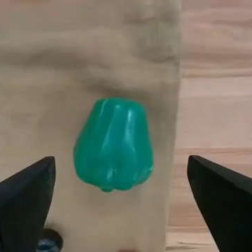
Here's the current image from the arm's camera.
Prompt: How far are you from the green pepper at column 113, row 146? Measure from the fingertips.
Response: I'd put it at 24 mm.

